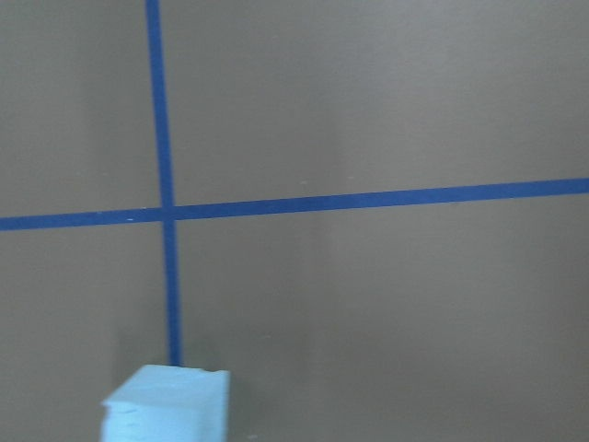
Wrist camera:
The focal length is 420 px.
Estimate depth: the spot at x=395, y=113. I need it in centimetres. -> ~28.4 cm
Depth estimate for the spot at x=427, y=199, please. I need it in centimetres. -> ~28.5 cm
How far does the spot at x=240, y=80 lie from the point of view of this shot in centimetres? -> ~29.3 cm
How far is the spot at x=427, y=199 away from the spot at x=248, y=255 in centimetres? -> ~12.9 cm
